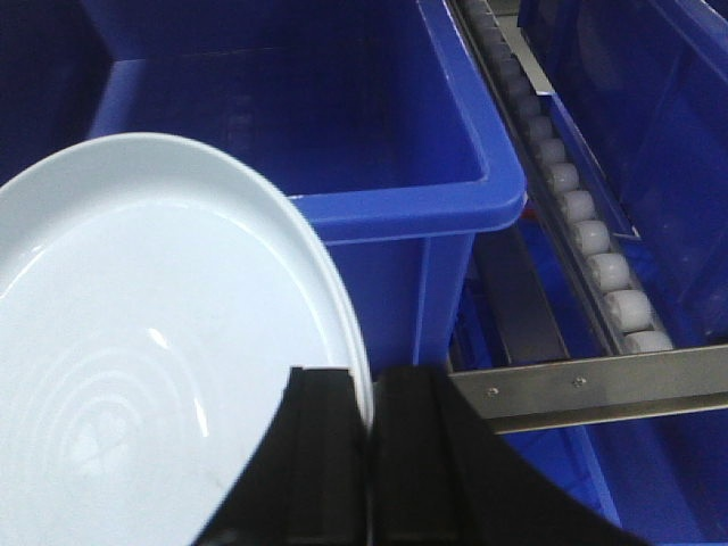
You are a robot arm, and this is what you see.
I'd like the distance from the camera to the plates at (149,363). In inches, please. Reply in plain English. Along the camera's viewing axis, the plates at (149,363) are 6.1 inches out.
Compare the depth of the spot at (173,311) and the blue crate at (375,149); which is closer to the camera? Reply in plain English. Between the spot at (173,311) and the blue crate at (375,149), the one that comes first in depth is the spot at (173,311).
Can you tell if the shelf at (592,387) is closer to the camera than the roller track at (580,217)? Yes.
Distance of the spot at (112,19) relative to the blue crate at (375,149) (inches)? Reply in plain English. The blue crate at (375,149) and the spot at (112,19) sit about 12.8 inches from each other.
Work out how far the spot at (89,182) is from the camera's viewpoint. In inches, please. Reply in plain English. The distance from the camera to the spot at (89,182) comes out to 6.5 inches.
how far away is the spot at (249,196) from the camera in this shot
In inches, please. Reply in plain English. Looking through the camera, the spot at (249,196) is about 5.7 inches away.
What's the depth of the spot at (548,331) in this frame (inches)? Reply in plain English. The spot at (548,331) is at a depth of 14.3 inches.
